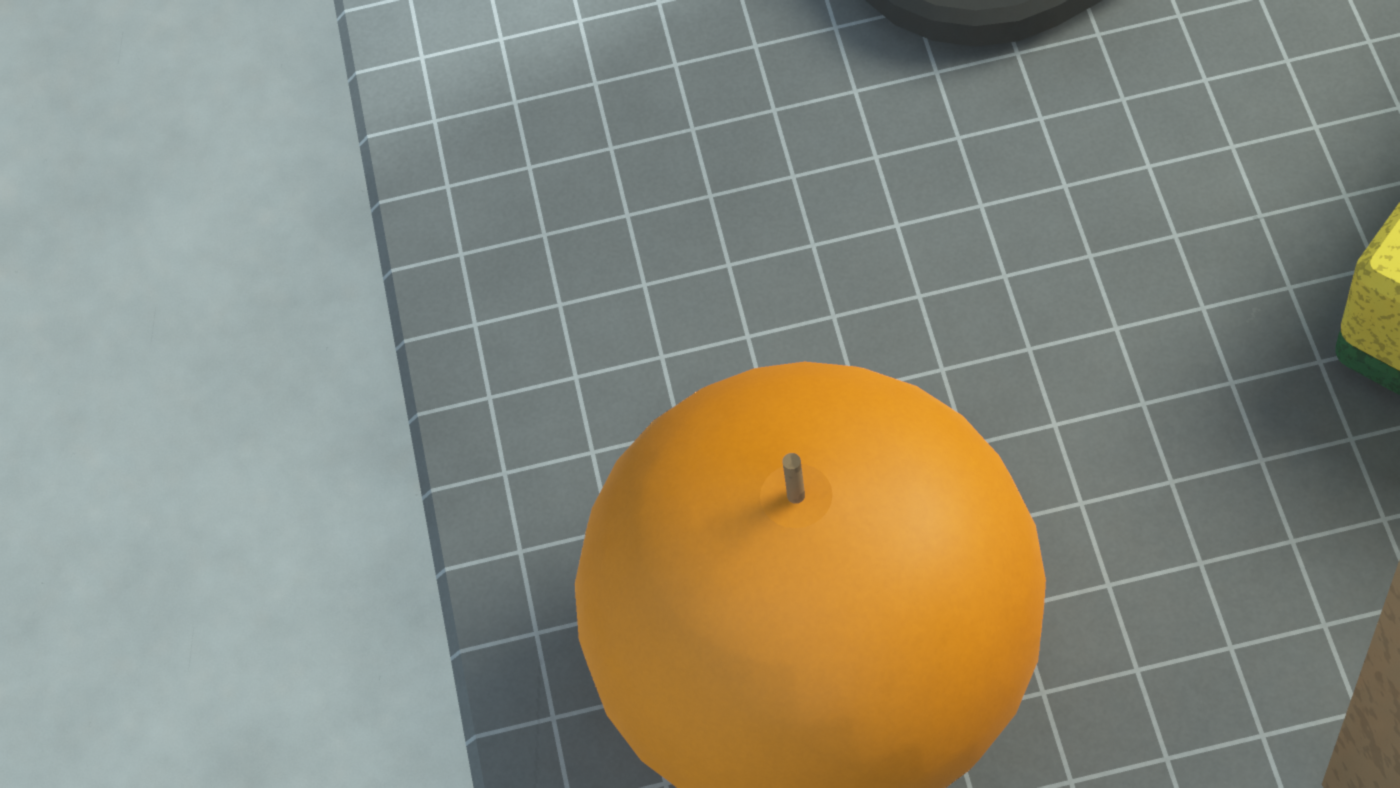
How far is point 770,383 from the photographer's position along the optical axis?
35.5cm

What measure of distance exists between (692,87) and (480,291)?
0.06m

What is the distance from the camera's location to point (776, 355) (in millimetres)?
426

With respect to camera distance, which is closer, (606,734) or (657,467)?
(657,467)

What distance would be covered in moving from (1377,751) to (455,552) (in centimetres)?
15.5

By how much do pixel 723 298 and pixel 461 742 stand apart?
2.667ft

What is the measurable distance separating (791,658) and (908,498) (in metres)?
0.03

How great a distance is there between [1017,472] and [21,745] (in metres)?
0.93

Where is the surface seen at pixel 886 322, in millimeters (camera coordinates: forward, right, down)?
(427, 33, -13)

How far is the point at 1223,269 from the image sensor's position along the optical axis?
42.6 centimetres

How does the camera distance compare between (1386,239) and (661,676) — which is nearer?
(661,676)

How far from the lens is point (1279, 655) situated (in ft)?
1.28

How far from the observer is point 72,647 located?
126.0 cm

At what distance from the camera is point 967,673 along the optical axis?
13.39 inches

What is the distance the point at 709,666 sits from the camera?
0.34 meters

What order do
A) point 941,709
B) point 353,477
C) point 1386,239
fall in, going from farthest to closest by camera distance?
point 353,477 > point 1386,239 > point 941,709

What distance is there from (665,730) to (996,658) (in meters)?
0.05

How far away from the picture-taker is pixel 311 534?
1.28 m

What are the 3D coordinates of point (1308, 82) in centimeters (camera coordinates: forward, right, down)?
(44.3, 11.1, -5.7)

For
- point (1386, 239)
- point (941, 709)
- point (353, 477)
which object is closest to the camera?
point (941, 709)

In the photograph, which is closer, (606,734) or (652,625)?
(652,625)

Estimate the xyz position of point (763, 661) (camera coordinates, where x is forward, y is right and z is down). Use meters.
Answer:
(0.334, 0.009, 0.037)

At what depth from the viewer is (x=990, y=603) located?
0.34 m
